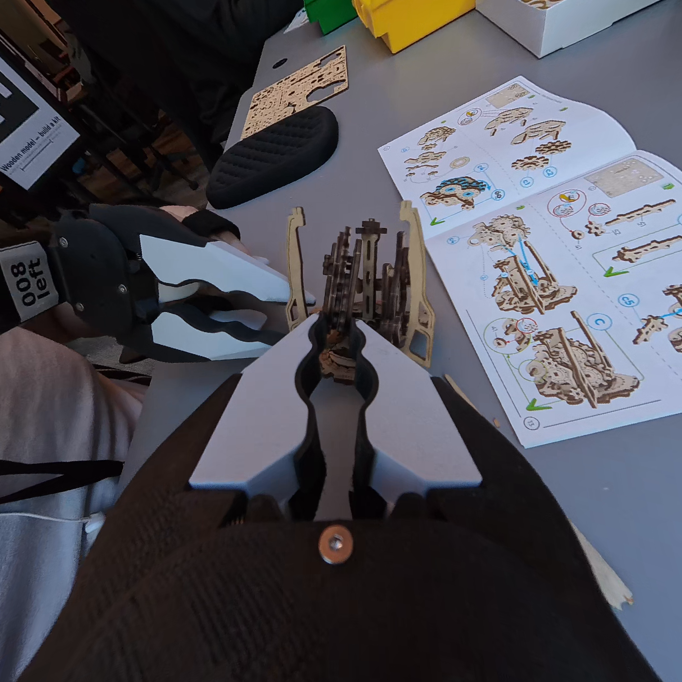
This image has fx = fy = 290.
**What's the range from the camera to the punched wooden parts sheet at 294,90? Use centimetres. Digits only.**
47.1

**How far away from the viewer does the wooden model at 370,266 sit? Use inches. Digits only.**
5.6

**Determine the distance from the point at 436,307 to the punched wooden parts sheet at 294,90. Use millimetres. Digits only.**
495

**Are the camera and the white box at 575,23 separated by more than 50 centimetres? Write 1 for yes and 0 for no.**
0

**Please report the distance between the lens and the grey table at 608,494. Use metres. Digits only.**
0.119

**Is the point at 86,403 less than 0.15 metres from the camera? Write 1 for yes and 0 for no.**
0

